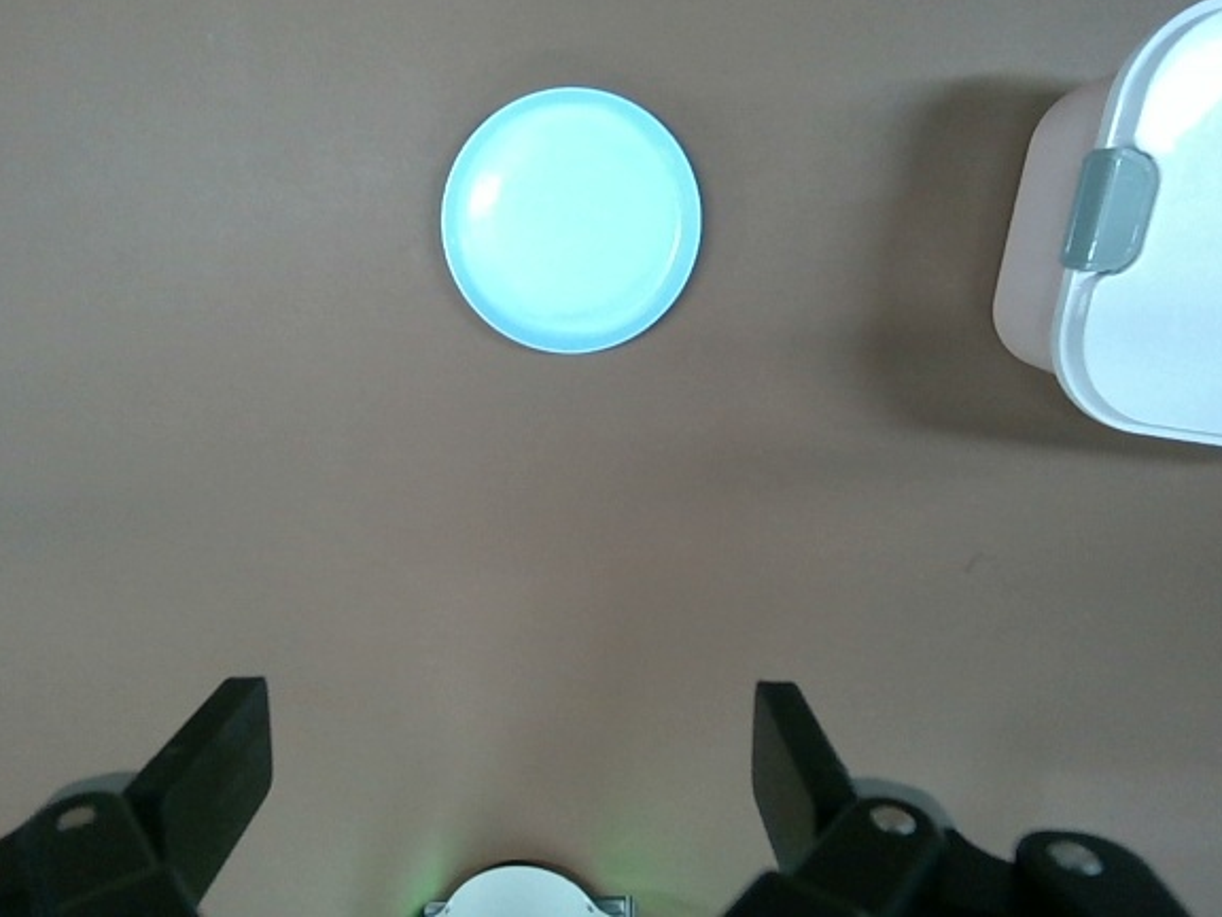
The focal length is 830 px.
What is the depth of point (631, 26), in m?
0.575
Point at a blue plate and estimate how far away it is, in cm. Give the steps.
Location: (571, 204)
Edges: (512, 338), (630, 103)
Size in pixels = √((630 − 512)² + (338 − 103)²) = 263 px
True size ≈ 18.5 cm
Distance from the camera = focal length × true size / size in pixels = 830 × 18.5 / 263 = 58.4 cm
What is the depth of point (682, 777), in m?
0.699
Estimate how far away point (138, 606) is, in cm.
68.0
